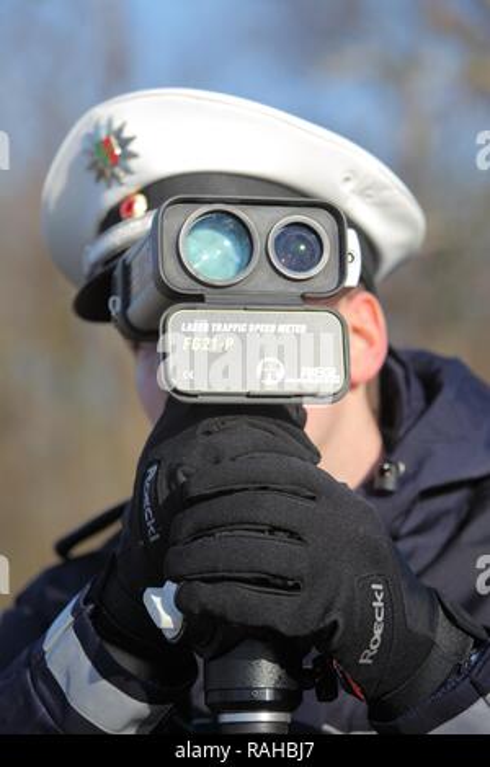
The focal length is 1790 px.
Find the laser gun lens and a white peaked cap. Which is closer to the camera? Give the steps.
Laser gun lens: pixel (218, 248), depth ≈ 114.1 cm
White peaked cap: pixel (219, 150), depth ≈ 148.4 cm
Depths: 114.1 < 148.4
Closer: laser gun lens
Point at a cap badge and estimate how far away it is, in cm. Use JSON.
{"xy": [110, 154], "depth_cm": 154.6}
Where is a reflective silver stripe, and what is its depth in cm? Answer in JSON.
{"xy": [92, 684], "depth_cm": 124.3}
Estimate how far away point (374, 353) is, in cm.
153.1
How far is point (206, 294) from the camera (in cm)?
113.0
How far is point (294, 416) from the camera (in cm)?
113.6
